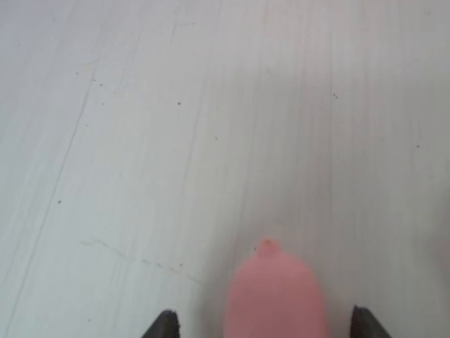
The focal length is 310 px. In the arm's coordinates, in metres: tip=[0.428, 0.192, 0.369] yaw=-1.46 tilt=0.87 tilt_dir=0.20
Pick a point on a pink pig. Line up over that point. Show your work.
Pink pig: pixel (275, 331)
Where the gripper would land: (260, 327)
Error right in the picture: about 0.005 m
Error up in the picture: about 0.001 m
Picture right, in the arm's axes = (cos(yaw), sin(yaw)) = (cos(-1.46), sin(-1.46)) = (0.111, -0.994)
Picture up, in the arm's axes = (-sin(yaw), cos(yaw)) = (0.994, 0.111)
Move = error right * picture right + error up * picture up = 0.005 * (0.111, -0.994) + 0.001 * (0.994, 0.111) = (0.002, -0.005) m
New position = tip + move = (0.428, 0.192) + (0.002, -0.005) = (0.430, 0.187) m
Length of the move = sqrt(0.002^2 + (-0.005)^2) = 0.005 m
Lined up before moving (within 0.02 m)? 0.005 < 0.02, so yes
